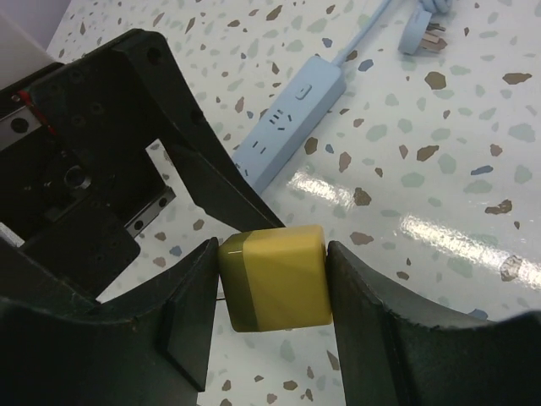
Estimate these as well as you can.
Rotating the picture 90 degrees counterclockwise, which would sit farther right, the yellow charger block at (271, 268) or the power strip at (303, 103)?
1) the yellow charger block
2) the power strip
1)

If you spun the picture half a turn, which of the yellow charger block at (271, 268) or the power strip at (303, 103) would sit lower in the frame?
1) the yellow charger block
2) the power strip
2)

